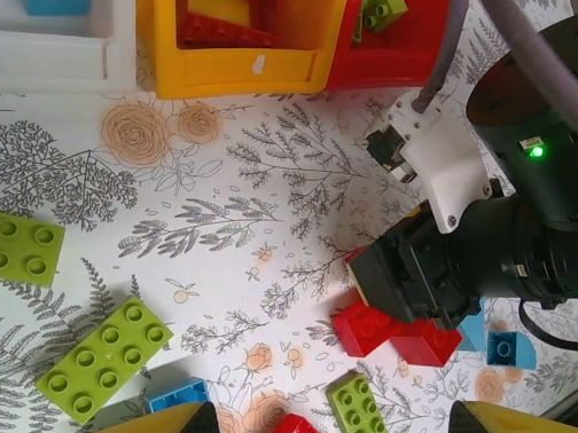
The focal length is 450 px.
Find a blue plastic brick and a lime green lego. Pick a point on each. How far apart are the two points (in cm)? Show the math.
Blue plastic brick: pixel (192, 393), depth ≈ 25.4 cm
Lime green lego: pixel (93, 372), depth ≈ 22.8 cm
Offset in the image plane ≈ 4.7 cm
Depth offset = 25.4 - 22.8 = 2.6 cm
Distance = √(offset in the image plane² + depth offset²) = √(4.7² + 2.6²) = 5.4 cm
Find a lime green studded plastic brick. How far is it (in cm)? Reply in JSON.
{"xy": [352, 402], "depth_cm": 31.6}
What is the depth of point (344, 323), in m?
0.315
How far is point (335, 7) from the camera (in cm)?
28.1
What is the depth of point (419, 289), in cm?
24.9
